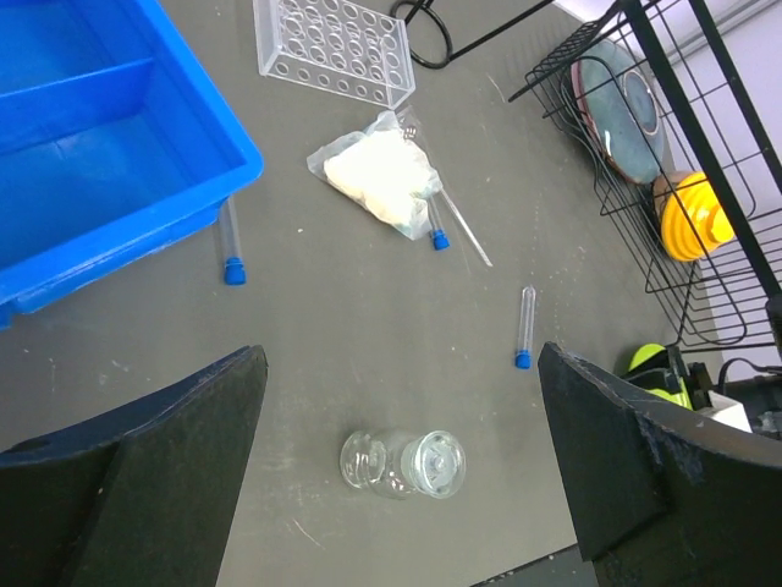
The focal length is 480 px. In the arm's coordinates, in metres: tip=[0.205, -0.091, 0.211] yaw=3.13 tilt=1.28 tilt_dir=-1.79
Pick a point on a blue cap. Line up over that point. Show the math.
Blue cap: pixel (235, 275)
Going straight down, the gripper lands at: (225, 409)
Offset right in the image ≈ -0.007 m (as if seen from straight overhead; perspective puts the point's pixel right of the landing spot)
Offset up in the image ≈ 0.087 m
Image right, in the arm's axes = (cos(yaw), sin(yaw)) = (cos(3.13), sin(3.13)) = (-1.000, 0.012)
Image up, in the arm's axes = (-sin(yaw), cos(yaw)) = (-0.012, -1.000)
Move = offset right * image right + offset up * image up = -0.007 * (-1.000, 0.012) + 0.087 * (-0.012, -1.000) = (0.006, -0.087) m
Goal = tip + move = (0.205, -0.091) + (0.006, -0.087) = (0.211, -0.178) m
Distance to move = sqrt(0.006^2 + (-0.087)^2) = 0.087 m
Lined up to begin with (within 0.02 m)? 0.087 >= 0.02, so no
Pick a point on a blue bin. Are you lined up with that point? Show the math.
Blue bin: pixel (126, 149)
Going straight down, the gripper lands at: (225, 409)
Offset right in the image ≈ -0.086 m
Offset up in the image ≈ 0.158 m
Image right, in the arm's axes = (cos(yaw), sin(yaw)) = (cos(3.13), sin(3.13)) = (-1.000, 0.012)
Image up, in the arm's axes = (-sin(yaw), cos(yaw)) = (-0.012, -1.000)
Move = offset right * image right + offset up * image up = -0.086 * (-1.000, 0.012) + 0.158 * (-0.012, -1.000) = (0.084, -0.159) m
Goal = tip + move = (0.205, -0.091) + (0.084, -0.159) = (0.289, -0.250) m
Distance to move = sqrt(0.084^2 + (-0.159)^2) = 0.180 m
Lined up (within 0.02 m)? 0.180 >= 0.02, so no
